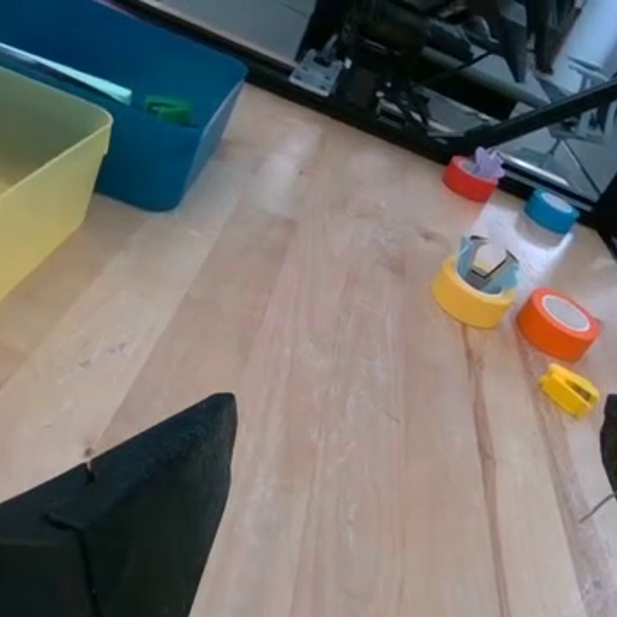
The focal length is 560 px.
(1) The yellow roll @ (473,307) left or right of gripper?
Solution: Right
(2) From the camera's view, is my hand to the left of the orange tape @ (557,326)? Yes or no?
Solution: Yes
